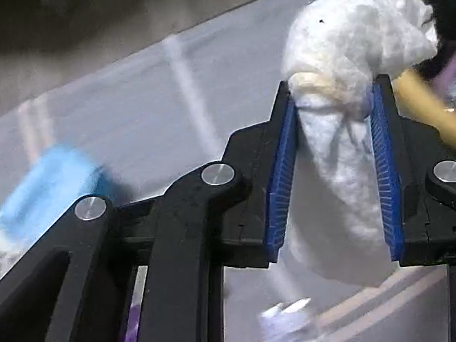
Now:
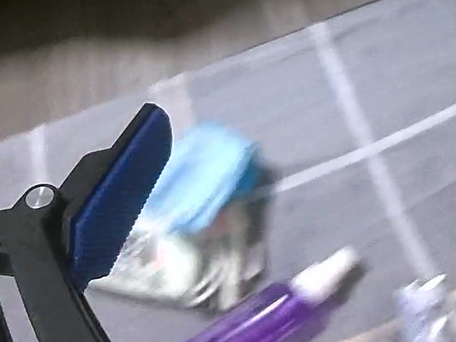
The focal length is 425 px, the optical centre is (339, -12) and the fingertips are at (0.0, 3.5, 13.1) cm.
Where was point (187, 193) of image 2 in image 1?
[41, 216]
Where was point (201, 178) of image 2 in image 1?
[53, 201]
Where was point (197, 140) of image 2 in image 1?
[50, 162]
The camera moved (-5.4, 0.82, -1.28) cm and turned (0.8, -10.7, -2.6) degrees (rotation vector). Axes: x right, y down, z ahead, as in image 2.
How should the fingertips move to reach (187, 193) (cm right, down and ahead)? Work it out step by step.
In image 1: (41, 216)
Lens distortion: too large to triangulate
Depth ~ 21.1 cm
Right of the camera ~ -8.7 cm
Down from the camera ~ 11.7 cm
Offset = (right, down, depth) - fingertips = (-8.7, 11.7, 21.1) - (0.0, 3.5, 13.1) = (-8.7, 8.2, 8.0) cm
If I closed now, would that point be between the fingertips? no
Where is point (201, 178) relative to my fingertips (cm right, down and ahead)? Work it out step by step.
In image 1: (53, 201)
Lens distortion: too large to triangulate
Depth ~ 22.2 cm
Right of the camera ~ -8.1 cm
Down from the camera ~ 11.1 cm
Offset = (right, down, depth) - fingertips = (-8.1, 11.1, 22.2) - (0.0, 3.5, 13.1) = (-8.1, 7.6, 9.1) cm
If I closed now, would that point be between the fingertips? no
